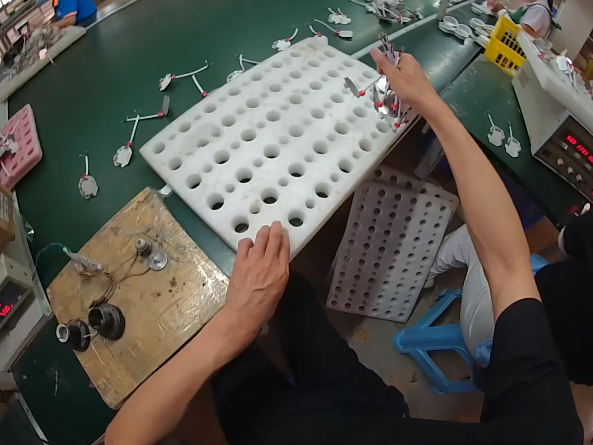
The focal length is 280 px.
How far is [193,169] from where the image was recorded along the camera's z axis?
494 mm

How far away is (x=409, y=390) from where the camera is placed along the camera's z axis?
40.33 inches

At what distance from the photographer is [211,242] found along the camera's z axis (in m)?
0.480

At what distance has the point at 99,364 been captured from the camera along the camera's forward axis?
359 millimetres

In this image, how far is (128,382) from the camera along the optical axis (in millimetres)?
357

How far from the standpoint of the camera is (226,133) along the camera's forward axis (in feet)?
1.741

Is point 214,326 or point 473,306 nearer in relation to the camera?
point 214,326

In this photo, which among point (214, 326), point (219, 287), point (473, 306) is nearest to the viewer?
point (214, 326)

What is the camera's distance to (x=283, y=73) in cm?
61.0

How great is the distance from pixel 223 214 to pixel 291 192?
12.2cm

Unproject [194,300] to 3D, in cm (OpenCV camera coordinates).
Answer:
(-16.3, 12.6, 42.1)

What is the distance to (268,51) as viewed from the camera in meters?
0.729

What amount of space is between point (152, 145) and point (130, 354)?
0.404 meters

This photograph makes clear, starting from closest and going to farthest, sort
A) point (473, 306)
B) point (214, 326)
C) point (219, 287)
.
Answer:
point (214, 326) < point (219, 287) < point (473, 306)

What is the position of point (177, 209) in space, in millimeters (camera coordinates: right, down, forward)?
(-229, -24, 508)

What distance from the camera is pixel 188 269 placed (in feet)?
1.433

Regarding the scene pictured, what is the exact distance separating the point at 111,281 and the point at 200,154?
291mm

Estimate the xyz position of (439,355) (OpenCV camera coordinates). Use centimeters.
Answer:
(84.0, 78.4, 137.8)

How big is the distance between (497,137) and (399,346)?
89.7 centimetres

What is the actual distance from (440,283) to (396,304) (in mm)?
321

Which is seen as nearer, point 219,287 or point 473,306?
point 219,287

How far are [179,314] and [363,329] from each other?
92.0 cm
